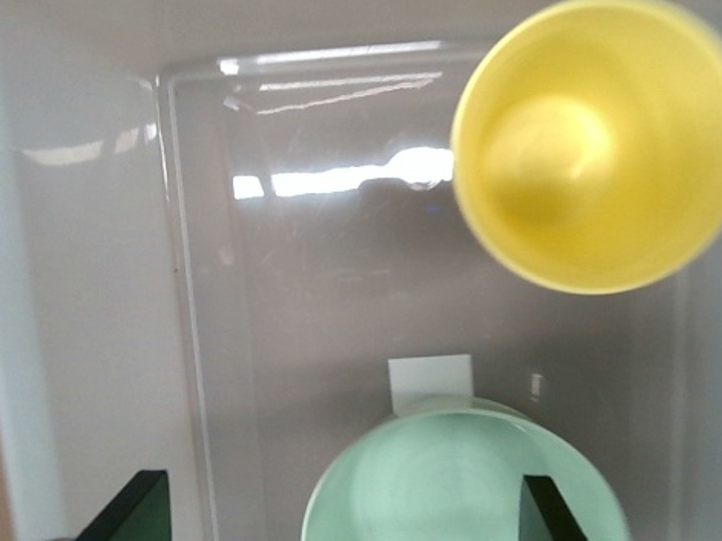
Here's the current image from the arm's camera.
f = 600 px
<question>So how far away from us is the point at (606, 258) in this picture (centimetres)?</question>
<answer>18.8 cm</answer>
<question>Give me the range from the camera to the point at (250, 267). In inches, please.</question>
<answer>10.3 in</answer>
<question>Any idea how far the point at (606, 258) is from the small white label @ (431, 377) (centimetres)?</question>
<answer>9.8 cm</answer>
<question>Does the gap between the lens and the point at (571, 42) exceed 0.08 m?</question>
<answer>yes</answer>
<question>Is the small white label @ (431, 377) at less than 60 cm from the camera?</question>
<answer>yes</answer>
